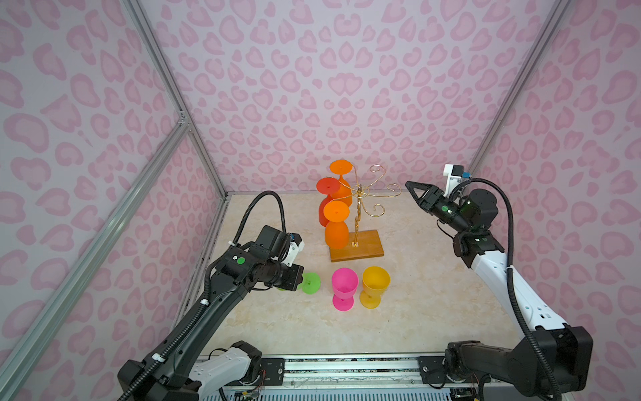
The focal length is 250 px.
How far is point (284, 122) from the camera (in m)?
0.990
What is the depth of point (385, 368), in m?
0.758
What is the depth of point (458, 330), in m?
0.831
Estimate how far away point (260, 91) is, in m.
0.896
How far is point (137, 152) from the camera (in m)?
0.734
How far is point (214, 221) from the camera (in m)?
1.179
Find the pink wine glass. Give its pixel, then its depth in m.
(344, 280), 0.820 m
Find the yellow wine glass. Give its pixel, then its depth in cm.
(375, 281), 82.9 cm
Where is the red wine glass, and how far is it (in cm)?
(329, 186), 77.8 cm
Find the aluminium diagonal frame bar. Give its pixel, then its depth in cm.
(62, 293), 50.4 cm
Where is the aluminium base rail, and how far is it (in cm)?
(382, 375), 74.5 cm
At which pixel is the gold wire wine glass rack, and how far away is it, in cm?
(360, 192), 78.8 cm
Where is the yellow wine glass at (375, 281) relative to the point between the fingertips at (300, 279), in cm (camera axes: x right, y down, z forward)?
23.7, 3.1, 9.7
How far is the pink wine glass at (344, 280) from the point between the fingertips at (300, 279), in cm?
16.2
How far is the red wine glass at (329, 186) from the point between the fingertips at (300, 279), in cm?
29.4
